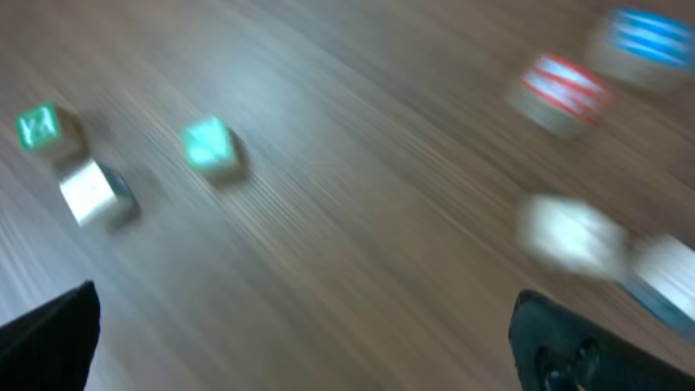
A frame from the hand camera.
Prompt: Always grabbing the rightmost remaining item in view, which of the green-faced cube at column 48, row 123 or the blue-edged cube at column 644, row 50 gets picked second?
Response: The green-faced cube

Prompt: To drag the pale whitish block at column 574, row 238 away from the green-faced cube at column 48, row 123, should I pull it rightward in the picture?
Response: Yes

Prompt: Quick one, camera's view: which side of the pale whitish block at column 574, row 238 is closer to the gripper, right or left?
Response: Left

